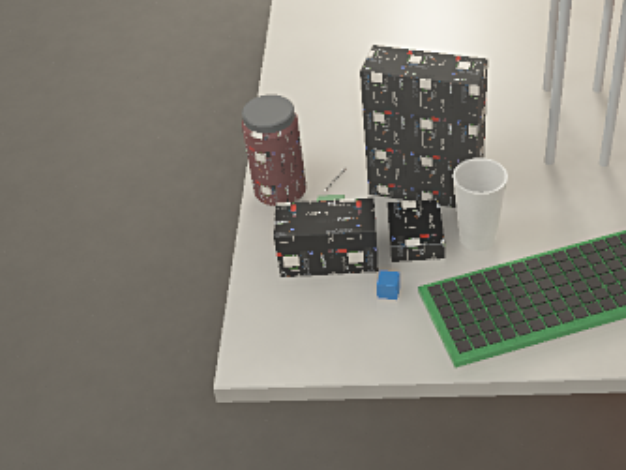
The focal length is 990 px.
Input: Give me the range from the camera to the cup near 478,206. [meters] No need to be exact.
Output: 1.2 m.
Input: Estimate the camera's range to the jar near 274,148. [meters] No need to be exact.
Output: 1.3 m.
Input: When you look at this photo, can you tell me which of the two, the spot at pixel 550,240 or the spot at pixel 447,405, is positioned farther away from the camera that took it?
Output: The spot at pixel 447,405.
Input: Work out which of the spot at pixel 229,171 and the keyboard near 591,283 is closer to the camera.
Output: The keyboard near 591,283.
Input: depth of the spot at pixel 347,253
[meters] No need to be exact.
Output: 1.3 m.
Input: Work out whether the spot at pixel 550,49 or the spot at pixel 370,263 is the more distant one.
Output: The spot at pixel 550,49.
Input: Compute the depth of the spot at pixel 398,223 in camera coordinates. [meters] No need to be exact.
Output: 1.3 m.
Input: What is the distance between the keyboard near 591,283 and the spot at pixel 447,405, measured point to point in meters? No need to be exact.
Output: 0.7 m.
